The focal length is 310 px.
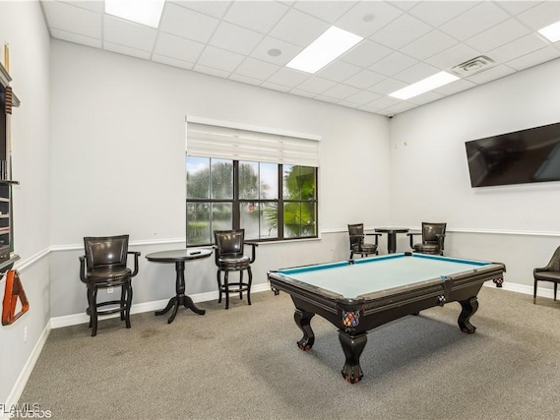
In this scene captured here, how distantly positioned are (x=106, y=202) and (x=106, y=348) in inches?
72.2

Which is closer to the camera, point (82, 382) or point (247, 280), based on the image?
point (82, 382)

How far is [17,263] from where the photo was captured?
2.41 metres

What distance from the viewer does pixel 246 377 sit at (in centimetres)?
251

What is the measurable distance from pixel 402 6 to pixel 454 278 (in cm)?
281

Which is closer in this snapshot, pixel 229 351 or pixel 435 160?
pixel 229 351

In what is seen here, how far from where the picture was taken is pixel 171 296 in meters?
4.47

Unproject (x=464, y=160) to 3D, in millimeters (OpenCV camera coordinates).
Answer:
(3353, -897, 5583)

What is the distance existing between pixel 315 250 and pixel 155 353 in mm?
3443

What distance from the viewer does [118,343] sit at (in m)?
3.21

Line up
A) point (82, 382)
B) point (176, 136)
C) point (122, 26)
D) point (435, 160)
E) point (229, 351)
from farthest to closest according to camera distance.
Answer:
point (435, 160)
point (176, 136)
point (122, 26)
point (229, 351)
point (82, 382)

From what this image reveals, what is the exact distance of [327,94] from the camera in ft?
18.6

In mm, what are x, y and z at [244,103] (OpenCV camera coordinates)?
(-575, -1744, 5121)

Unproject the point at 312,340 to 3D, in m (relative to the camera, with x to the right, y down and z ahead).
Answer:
(0.32, 1.27, 3.01)

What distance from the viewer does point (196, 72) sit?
471cm

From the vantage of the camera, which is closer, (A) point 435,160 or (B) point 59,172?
(B) point 59,172

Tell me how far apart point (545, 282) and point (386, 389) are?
390 cm

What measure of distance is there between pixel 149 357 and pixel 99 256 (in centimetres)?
149

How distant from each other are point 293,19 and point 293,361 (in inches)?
139

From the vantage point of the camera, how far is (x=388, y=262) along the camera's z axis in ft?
11.9

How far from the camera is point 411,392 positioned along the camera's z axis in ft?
7.36

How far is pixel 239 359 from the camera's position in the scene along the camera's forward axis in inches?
111

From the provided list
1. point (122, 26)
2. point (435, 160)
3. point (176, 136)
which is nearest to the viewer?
point (122, 26)
